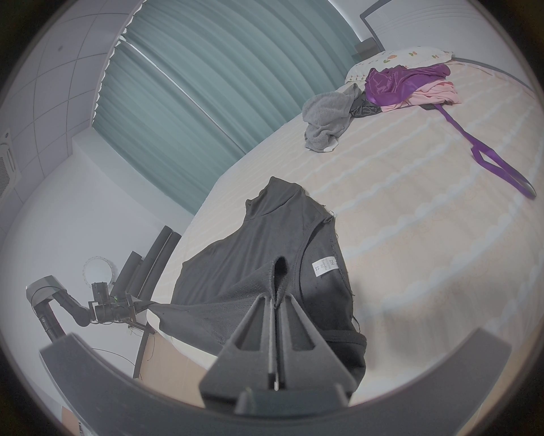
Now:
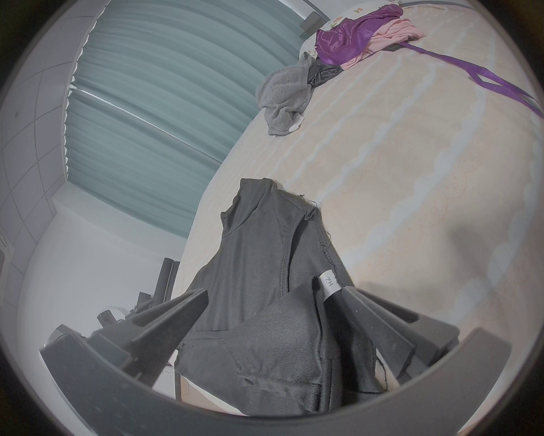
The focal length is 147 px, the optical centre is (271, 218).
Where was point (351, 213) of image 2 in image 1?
[355, 226]
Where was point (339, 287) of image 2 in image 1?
[337, 268]
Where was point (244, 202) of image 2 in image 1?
[271, 197]
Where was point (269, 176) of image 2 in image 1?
[298, 183]
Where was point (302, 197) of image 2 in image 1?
[324, 206]
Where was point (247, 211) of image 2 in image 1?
[274, 205]
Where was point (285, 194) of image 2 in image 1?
[311, 200]
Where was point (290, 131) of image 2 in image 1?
[324, 151]
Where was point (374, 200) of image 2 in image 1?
[371, 222]
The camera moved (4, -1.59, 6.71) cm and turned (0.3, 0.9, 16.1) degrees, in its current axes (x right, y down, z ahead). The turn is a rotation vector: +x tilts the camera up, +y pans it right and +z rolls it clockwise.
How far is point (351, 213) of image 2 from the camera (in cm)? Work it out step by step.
Same point in image 1: (355, 226)
Lens distortion: too large to triangulate
Estimated depth ≈ 12.8 cm
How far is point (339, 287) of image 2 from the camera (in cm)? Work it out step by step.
Same point in image 1: (337, 268)
Lens distortion: too large to triangulate
Estimated depth ≈ 10.2 cm
